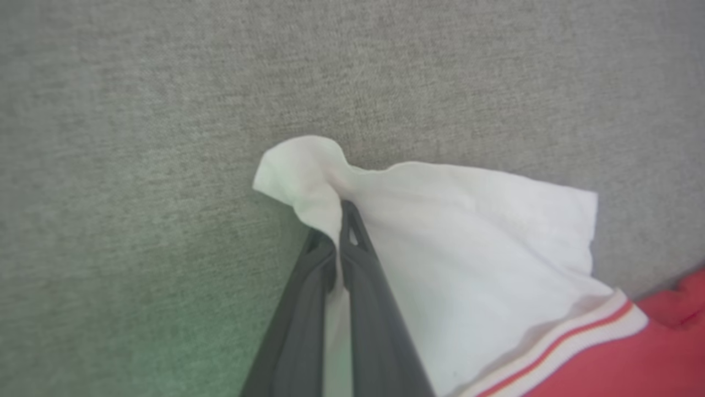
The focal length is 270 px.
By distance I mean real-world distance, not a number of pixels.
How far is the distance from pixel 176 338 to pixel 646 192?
190 mm

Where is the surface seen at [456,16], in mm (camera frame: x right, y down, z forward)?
(37, -60, 92)

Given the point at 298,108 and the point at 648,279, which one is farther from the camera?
the point at 648,279

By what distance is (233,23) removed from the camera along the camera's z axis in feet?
0.26

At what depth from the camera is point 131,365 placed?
78mm

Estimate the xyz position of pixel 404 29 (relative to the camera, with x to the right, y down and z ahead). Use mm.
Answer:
(18, -53, 89)

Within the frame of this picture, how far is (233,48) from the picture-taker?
0.262 feet

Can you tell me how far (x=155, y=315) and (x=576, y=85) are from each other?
6.60 inches

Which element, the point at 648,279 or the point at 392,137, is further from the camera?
the point at 648,279

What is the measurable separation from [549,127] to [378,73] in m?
0.07

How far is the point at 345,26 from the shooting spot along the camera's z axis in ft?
0.28

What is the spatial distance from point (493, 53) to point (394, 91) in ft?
0.13

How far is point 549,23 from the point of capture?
3.90 inches

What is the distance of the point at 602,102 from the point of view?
0.341 feet

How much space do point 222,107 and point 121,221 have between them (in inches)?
1.74

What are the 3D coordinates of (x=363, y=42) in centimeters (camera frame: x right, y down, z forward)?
(0.4, -4.8, 8.6)

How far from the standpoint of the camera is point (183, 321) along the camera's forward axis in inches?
3.14

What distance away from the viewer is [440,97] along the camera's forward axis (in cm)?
9.1

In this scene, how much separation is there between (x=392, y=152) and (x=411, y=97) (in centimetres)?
1.9

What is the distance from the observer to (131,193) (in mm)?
76

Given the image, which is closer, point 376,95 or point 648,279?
point 376,95
